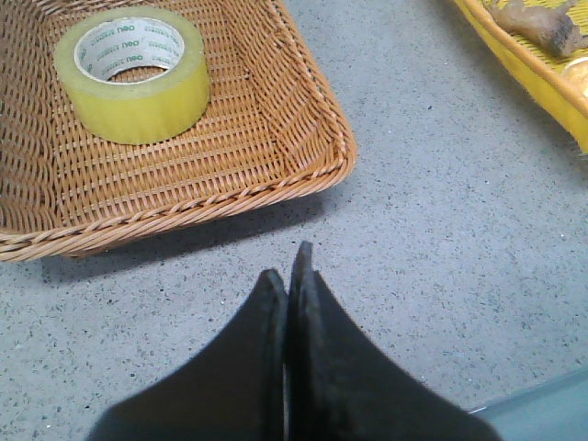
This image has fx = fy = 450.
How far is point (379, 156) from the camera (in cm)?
38.8
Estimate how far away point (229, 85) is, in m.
0.409
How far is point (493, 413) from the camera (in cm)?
27.6
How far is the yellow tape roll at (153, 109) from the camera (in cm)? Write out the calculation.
True size ≈ 10.2 cm
Edges: (65, 87), (205, 63)
Apparent size = √((205 − 65)² + (87 − 63)²) = 142 px
Depth = focal length × true size ÷ apparent size = 450 × 10.2 ÷ 142 = 32.3 cm
